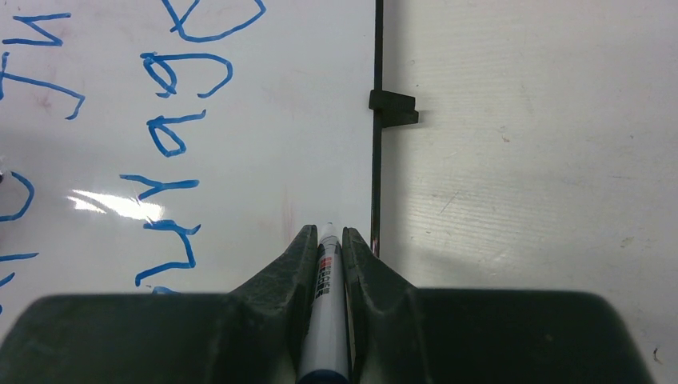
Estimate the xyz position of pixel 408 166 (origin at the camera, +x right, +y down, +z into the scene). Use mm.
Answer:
(52, -18, 251)

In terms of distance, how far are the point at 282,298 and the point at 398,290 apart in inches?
1.04

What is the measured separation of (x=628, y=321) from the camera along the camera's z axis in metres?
0.182

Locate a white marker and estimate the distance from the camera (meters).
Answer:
(325, 320), 0.083 meters

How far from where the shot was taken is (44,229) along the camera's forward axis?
0.213 meters

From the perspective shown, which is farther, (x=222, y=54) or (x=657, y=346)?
(x=222, y=54)

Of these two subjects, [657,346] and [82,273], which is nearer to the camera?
[657,346]

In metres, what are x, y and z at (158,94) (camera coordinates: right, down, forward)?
(-0.119, -0.065, 0.231)

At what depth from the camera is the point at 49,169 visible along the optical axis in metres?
0.219

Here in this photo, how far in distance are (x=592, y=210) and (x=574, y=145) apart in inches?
1.56

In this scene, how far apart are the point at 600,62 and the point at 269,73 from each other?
0.207 m

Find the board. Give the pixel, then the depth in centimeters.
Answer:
(273, 121), 23.2 centimeters

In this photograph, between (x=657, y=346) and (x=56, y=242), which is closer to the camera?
(x=657, y=346)

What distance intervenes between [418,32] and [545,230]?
0.169m

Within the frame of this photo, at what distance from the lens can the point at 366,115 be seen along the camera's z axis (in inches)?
9.39

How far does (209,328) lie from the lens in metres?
0.031

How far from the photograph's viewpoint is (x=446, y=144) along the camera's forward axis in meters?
0.242

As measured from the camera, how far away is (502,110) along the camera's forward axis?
0.749ft

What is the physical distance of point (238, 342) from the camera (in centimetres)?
3.8
